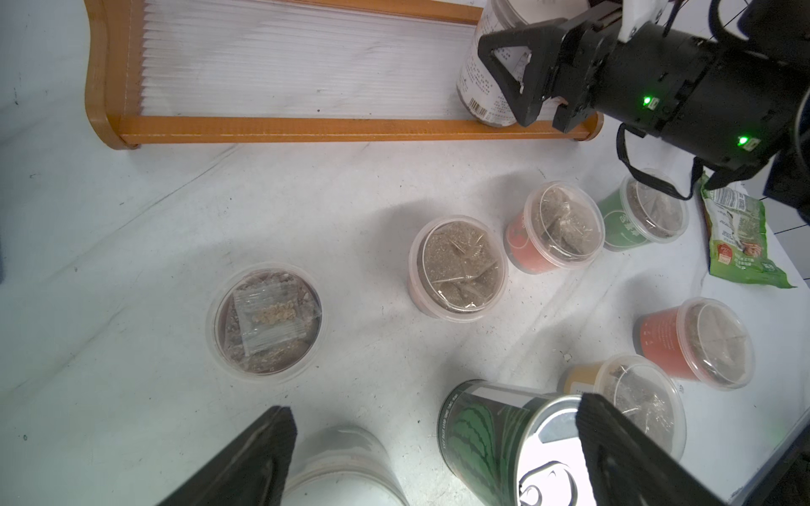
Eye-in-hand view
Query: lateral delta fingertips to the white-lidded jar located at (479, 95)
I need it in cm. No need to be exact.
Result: 7 right
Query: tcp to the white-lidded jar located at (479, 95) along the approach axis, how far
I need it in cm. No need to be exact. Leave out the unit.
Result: 26
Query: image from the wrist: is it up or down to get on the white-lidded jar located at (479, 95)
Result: up
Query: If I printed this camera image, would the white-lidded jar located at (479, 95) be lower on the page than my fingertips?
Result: no
